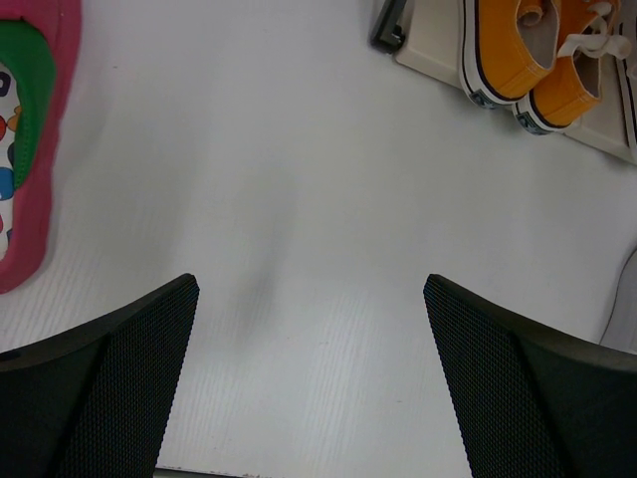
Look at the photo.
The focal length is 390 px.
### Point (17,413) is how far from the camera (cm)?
6.2

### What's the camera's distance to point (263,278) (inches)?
13.0

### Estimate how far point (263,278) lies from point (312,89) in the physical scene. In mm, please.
178

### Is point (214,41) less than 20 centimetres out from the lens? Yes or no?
no

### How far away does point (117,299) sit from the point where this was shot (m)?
0.294

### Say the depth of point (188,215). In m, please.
0.315

